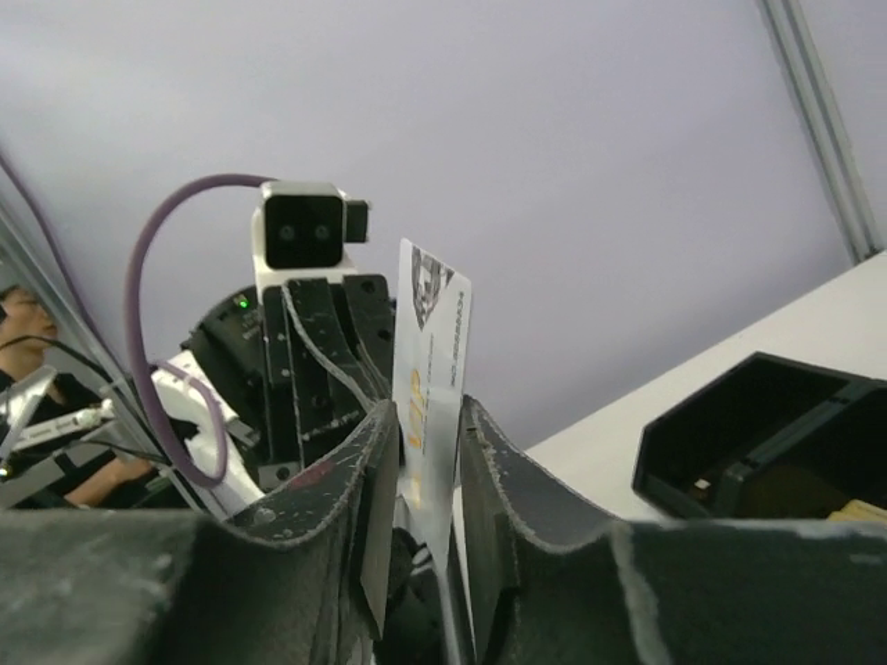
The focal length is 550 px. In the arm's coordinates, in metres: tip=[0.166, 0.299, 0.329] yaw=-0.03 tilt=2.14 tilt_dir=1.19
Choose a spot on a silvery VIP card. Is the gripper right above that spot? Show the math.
Silvery VIP card: at (433, 291)
Where the gripper would land: (429, 410)
Offset right in the picture ~ 0.016 m
Offset up in the picture ~ 0.001 m
Picture right, in the arm's axes = (cos(yaw), sin(yaw)) = (cos(-0.03), sin(-0.03)) = (1.000, -0.030)
Picture up, in the arm's axes = (-sin(yaw), cos(yaw)) = (0.030, 1.000)
Move = offset right * picture right + offset up * picture up = 0.016 * (1.000, -0.030) + 0.001 * (0.030, 1.000) = (0.016, 0.001) m
New position = tip + move = (0.166, 0.299) + (0.016, 0.001) = (0.182, 0.300) m
Distance to move = sqrt(0.016**2 + 0.001**2) = 0.016 m
Lined up (within 0.02 m)? 0.016 < 0.02, so yes
